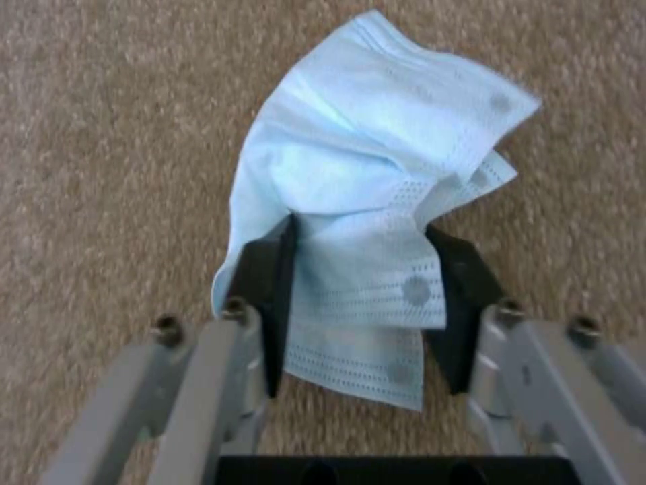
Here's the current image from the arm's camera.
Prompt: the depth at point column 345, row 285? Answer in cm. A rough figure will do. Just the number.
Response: 12

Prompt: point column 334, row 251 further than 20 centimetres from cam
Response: no

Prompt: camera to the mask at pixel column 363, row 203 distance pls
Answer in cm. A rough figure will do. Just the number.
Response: 12

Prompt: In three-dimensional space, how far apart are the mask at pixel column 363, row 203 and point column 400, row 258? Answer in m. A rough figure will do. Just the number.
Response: 0.02

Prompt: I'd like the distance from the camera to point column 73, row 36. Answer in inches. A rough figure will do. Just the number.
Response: 7

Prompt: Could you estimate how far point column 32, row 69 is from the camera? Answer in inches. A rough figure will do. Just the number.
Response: 7

